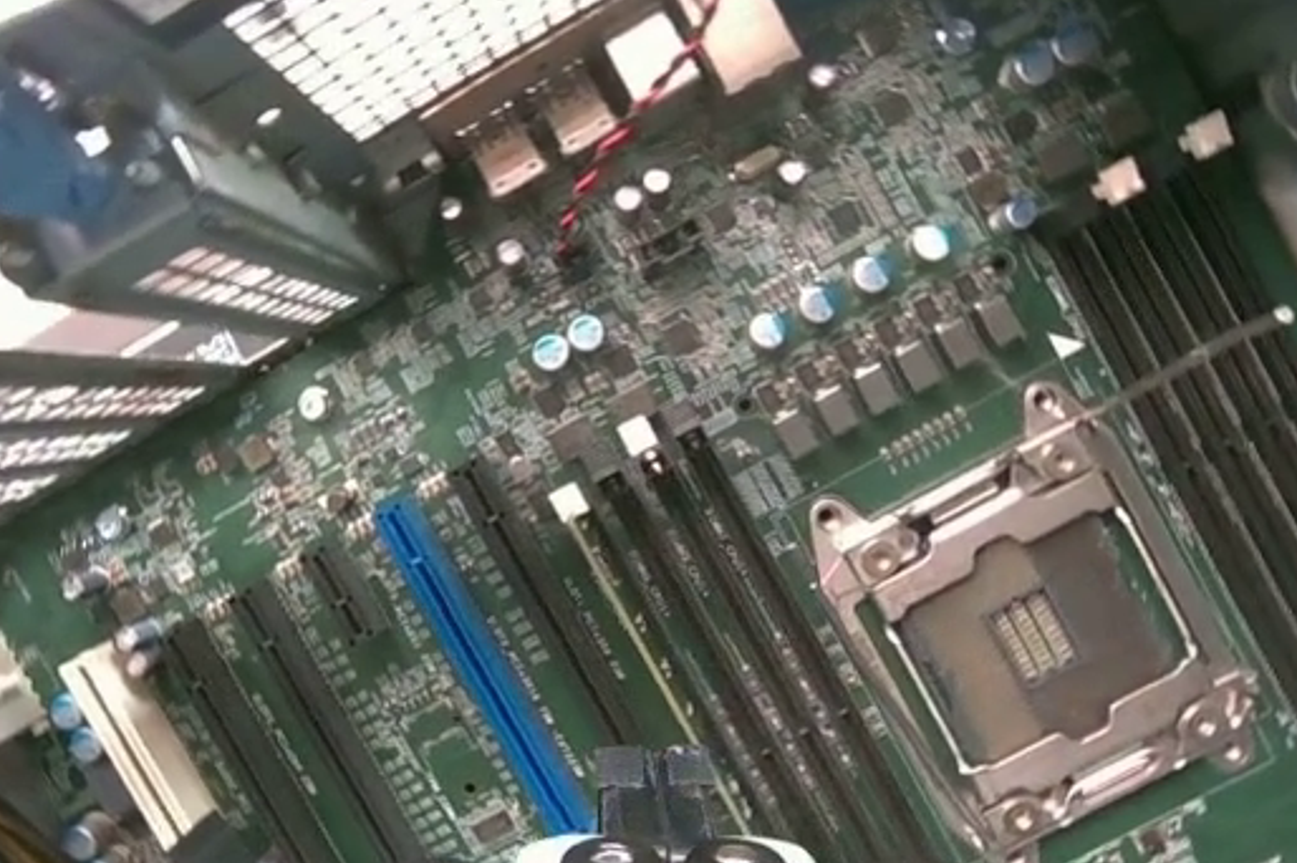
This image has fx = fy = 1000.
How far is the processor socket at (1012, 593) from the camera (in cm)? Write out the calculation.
Physical span ≈ 8.4 cm
Edge pixels: (952, 480), (1122, 798)
Span in pixels = √((1122 − 952)² + (798 − 480)²) = 361 px
Depth = focal length × physical span ÷ span in pixels = 1000 × 8.4 ÷ 361 = 23.3 cm
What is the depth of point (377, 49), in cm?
16.3
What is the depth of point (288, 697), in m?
0.23
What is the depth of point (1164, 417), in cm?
22.4
